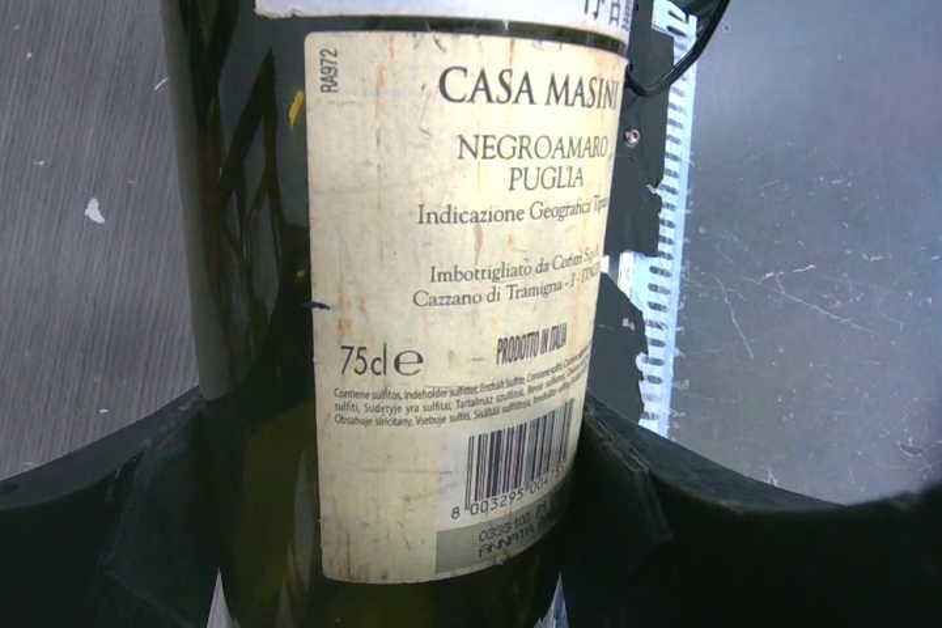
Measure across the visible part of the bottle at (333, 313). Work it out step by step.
True size ≈ 6.3 cm
Edges: (192, 313), (593, 313)
Size in pixels = 593 - 192 = 401 px
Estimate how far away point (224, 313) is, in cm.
8.2
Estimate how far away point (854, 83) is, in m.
0.43
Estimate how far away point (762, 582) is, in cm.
5.0
